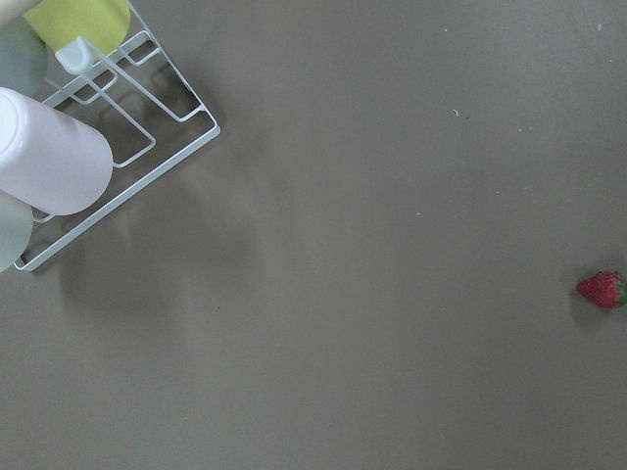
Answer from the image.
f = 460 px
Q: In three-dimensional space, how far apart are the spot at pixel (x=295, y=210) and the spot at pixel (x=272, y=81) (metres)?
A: about 0.132 m
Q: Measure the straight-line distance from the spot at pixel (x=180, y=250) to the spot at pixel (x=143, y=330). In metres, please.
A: about 0.079 m
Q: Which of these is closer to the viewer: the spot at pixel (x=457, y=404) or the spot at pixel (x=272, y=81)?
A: the spot at pixel (x=457, y=404)
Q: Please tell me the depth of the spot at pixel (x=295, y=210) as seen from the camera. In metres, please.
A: about 0.423 m
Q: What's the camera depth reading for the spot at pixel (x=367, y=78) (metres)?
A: about 0.443 m
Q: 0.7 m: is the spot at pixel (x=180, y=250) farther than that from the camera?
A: no
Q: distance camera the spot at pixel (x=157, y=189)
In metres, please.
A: about 0.436 m
